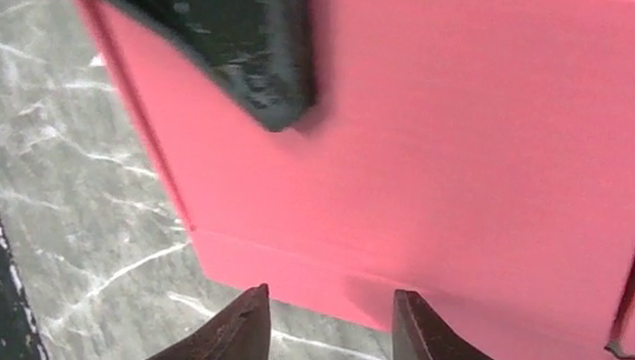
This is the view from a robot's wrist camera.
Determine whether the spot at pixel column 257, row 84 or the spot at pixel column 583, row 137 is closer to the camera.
the spot at pixel column 583, row 137

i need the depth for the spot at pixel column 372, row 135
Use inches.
5.0 inches

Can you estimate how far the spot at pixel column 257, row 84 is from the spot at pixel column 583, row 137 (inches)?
2.5 inches

